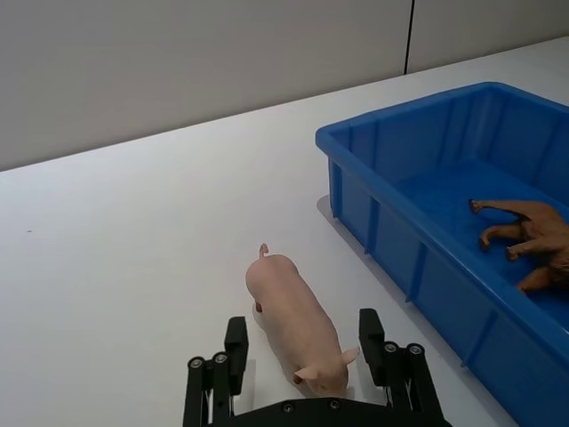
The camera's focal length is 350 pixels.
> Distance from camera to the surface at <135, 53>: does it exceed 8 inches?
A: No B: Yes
B
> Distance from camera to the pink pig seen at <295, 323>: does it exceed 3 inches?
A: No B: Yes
B
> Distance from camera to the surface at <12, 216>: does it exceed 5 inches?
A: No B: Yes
B
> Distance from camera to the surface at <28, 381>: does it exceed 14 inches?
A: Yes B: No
B
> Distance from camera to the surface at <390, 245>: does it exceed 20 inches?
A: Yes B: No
B
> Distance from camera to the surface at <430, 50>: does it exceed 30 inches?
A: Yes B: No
B
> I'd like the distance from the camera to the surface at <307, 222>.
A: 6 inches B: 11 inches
B
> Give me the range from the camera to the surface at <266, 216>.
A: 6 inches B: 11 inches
B
